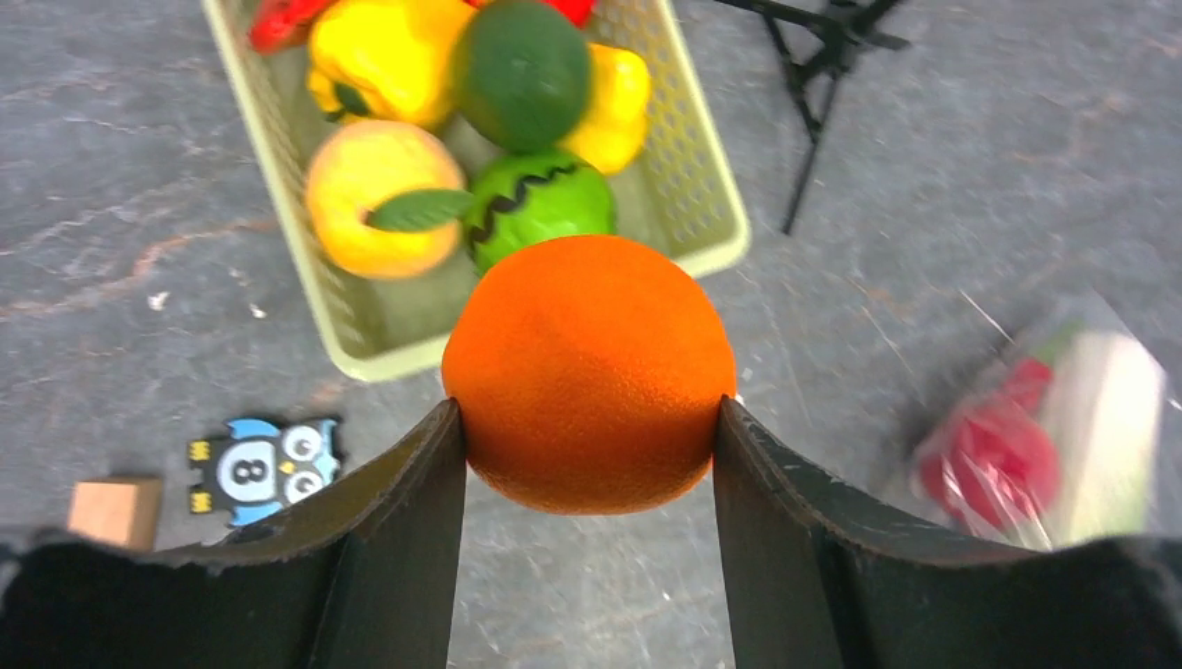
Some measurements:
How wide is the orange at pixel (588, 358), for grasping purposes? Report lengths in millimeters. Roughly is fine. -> 66
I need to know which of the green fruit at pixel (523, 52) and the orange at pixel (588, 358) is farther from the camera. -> green fruit
